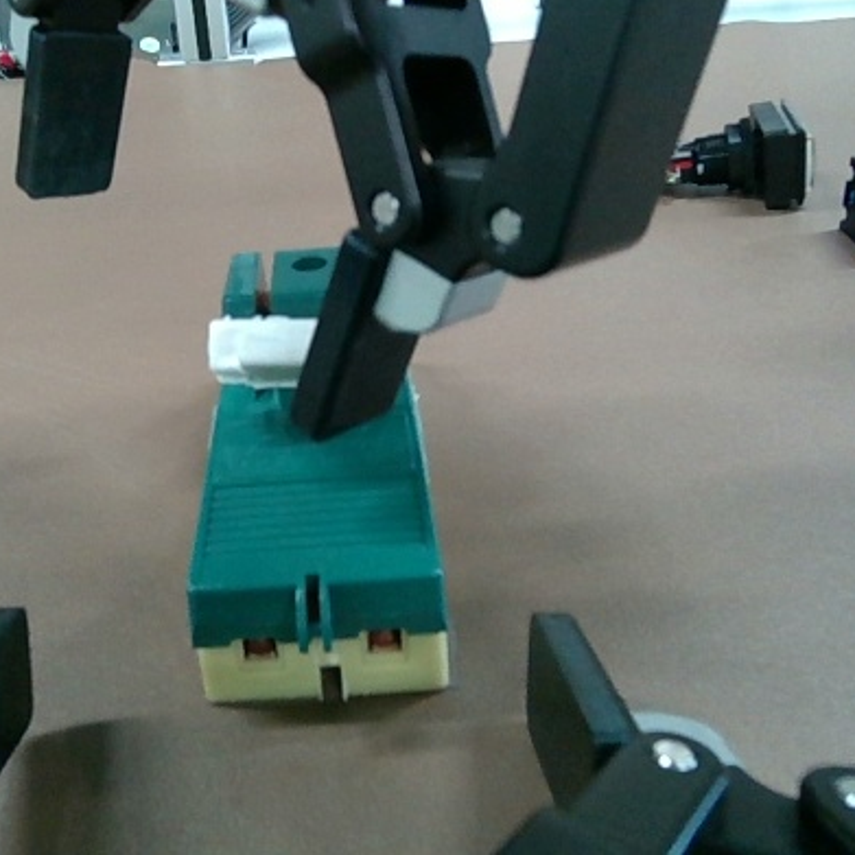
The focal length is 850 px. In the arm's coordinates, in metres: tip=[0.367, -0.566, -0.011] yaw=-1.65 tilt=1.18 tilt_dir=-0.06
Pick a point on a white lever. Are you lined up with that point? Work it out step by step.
White lever: at (267, 348)
Spot straight below the gripper: (279, 660)
Offset right in the image ≈ 0.002 m
Offset up in the image ≈ 0.029 m
Image right, in the arm's axes = (cos(yaw), sin(yaw)) = (cos(-1.65), sin(-1.65)) = (-0.079, -0.997)
Image up, in the arm's axes = (-sin(yaw), cos(yaw)) = (0.997, -0.079)
Move = offset right × image right + offset up × image up = 0.002 × (-0.079, -0.997) + 0.029 × (0.997, -0.079) = (0.029, -0.004) m
Target = tip + move = (0.367, -0.566) + (0.029, -0.004) = (0.396, -0.570) m
Length of the move = √(0.029² + (-0.004)²) = 0.029 m
Lined up (within 0.02 m)? 0.029 ≥ 0.02, so no
